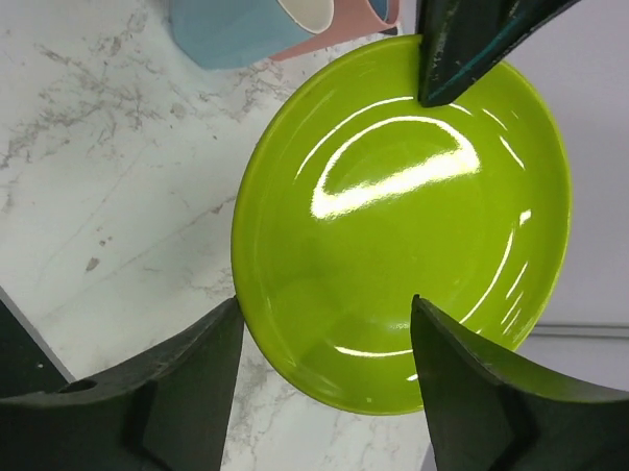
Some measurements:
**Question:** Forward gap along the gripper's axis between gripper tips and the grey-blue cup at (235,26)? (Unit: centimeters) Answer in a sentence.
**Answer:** In the pointing direction, the distance still to close between the jaws and the grey-blue cup at (235,26) is 22.4 cm.

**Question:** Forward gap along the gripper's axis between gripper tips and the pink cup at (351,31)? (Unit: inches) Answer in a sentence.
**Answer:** The gripper's remaining advance to be level with the pink cup at (351,31) is 11.8 in.

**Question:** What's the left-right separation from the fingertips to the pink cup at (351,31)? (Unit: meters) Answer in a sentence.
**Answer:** The lateral shift required before the jaws line up with the pink cup at (351,31) is 0.021 m to the right.

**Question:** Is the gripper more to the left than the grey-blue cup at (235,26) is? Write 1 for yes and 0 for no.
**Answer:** 0

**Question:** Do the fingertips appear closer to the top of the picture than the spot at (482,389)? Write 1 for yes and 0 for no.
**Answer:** 1.

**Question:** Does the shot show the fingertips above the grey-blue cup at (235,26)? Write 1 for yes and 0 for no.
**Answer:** 0.

